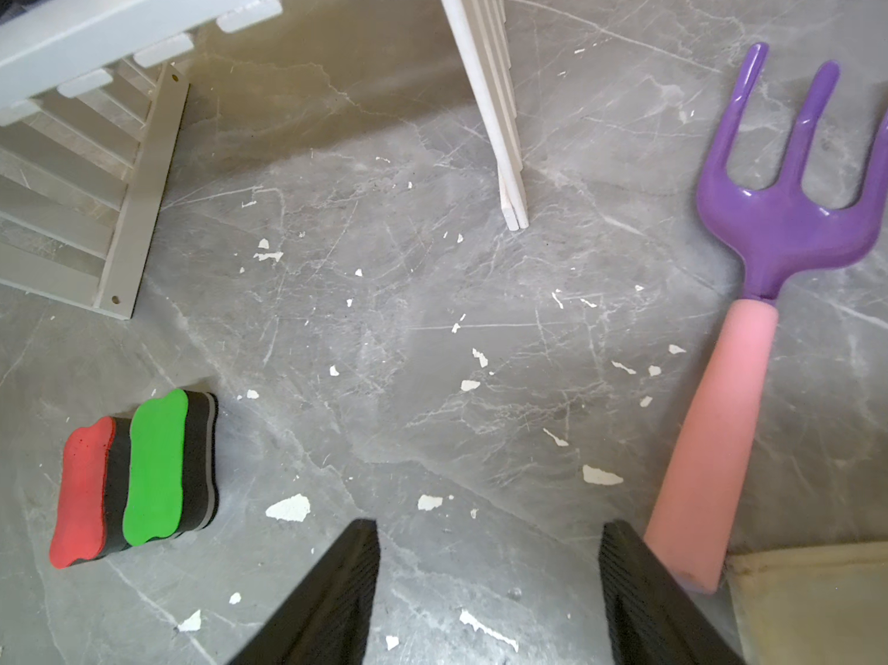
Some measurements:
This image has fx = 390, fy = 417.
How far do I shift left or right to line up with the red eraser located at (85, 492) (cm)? left by 22.0
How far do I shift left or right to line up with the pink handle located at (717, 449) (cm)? right by 8.6
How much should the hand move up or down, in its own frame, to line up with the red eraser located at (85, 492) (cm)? down by 9.0
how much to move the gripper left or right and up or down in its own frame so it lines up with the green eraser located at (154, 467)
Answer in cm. left by 17.6, then down by 7.3
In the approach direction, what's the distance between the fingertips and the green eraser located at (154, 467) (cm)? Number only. 9.0
